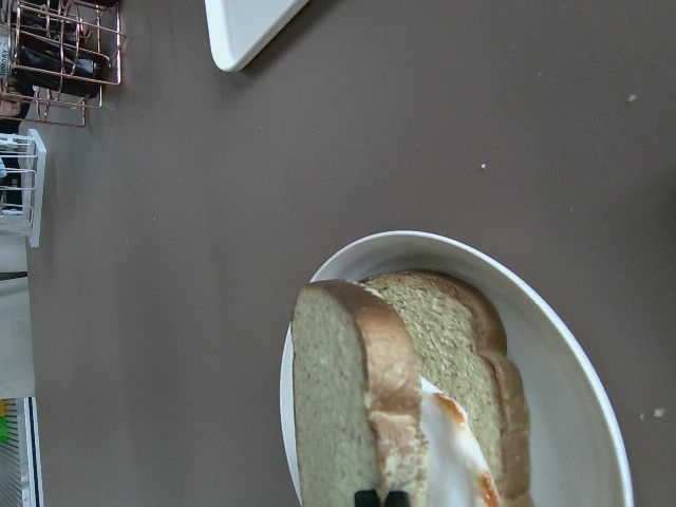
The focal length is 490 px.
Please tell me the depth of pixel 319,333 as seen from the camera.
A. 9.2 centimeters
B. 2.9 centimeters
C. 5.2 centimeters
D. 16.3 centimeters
D.
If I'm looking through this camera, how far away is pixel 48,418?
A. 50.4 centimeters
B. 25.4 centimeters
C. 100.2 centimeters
C.
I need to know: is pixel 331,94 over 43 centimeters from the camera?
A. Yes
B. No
B.
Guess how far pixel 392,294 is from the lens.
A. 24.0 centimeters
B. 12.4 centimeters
A.
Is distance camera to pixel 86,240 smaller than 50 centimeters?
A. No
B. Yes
A.
